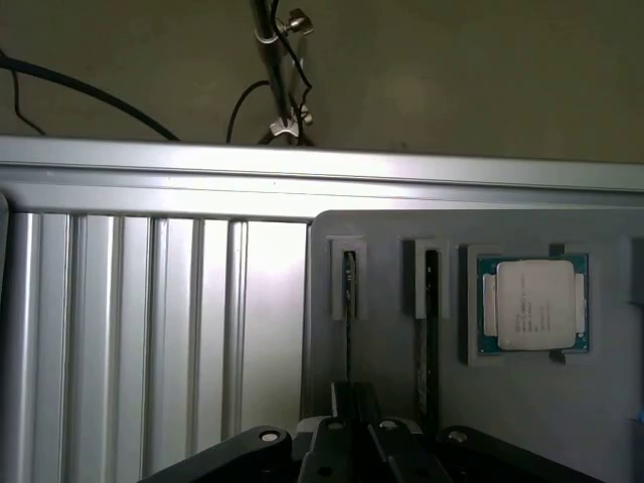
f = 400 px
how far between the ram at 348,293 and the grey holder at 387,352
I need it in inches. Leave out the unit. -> 1.7
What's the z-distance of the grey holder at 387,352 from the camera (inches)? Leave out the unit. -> 7.6
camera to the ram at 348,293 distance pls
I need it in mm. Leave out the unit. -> 174
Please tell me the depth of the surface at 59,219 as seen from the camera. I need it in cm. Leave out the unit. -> 19.5
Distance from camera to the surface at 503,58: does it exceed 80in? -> no
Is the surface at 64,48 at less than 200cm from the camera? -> yes
